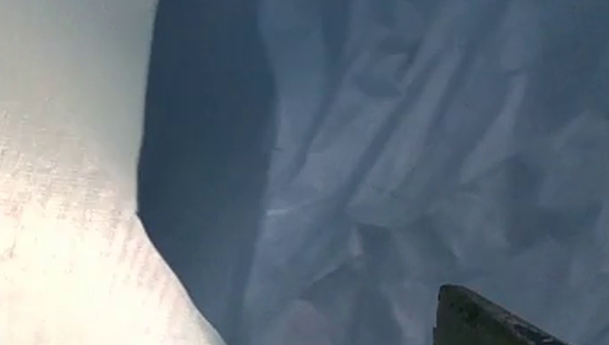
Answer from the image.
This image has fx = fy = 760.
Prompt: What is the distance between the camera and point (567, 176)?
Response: 233 mm

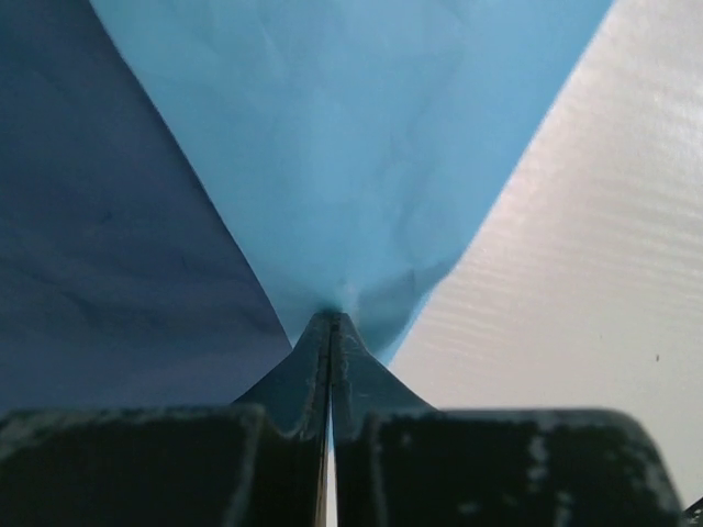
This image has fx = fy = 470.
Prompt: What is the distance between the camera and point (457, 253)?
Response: 136 mm

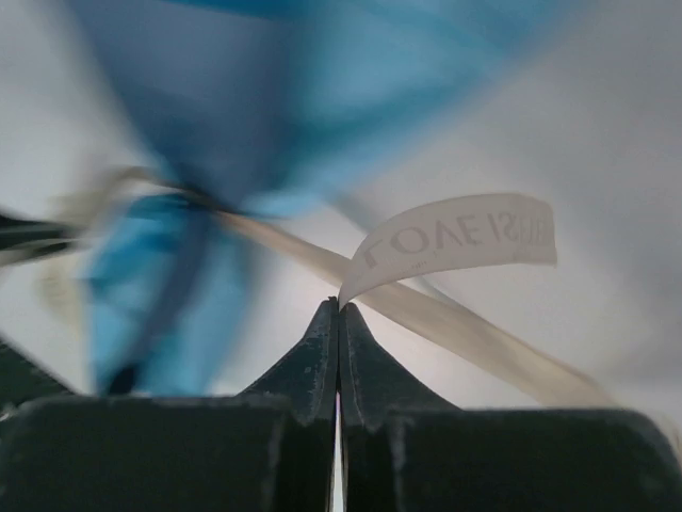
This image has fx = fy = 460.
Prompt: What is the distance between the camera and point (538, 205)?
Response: 229 mm

